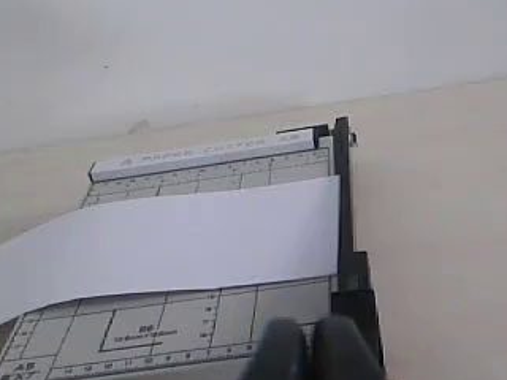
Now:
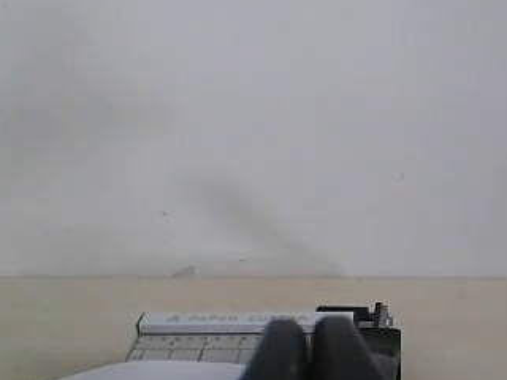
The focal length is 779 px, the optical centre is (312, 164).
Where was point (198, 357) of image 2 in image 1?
[155, 194]
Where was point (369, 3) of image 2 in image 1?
out of view
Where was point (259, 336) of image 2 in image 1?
[215, 166]
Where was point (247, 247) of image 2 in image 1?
[198, 89]
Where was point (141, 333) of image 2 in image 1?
[95, 181]
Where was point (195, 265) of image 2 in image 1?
[148, 115]
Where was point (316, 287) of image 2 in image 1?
[275, 119]
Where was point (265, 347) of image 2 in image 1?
on the gripper
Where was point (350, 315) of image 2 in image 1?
[307, 131]
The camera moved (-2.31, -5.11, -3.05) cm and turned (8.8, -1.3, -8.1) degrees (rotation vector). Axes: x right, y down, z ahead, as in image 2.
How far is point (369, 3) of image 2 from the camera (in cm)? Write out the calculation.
In image 1: out of view, so can't triangulate
Estimated depth ≈ 64.8 cm
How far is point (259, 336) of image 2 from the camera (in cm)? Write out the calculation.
In image 1: (215, 166)
Lens distortion: small
Without the rotation = (215, 166) rotated by (-8.8, 1.3, 8.1) degrees = (224, 273)
Shift in y = 273 - 336 = -63 px
Pixels from centre = 273 - 164 = 109 px
Depth = (focal length × move down - pixels from centre × move ahead) / shift = (779 × (-5.11) - 109 × (-3.05)) / (-63) = (-3980.69 - (-332.45)) / (-63) = -3648.24 / (-63) = 57.9 cm
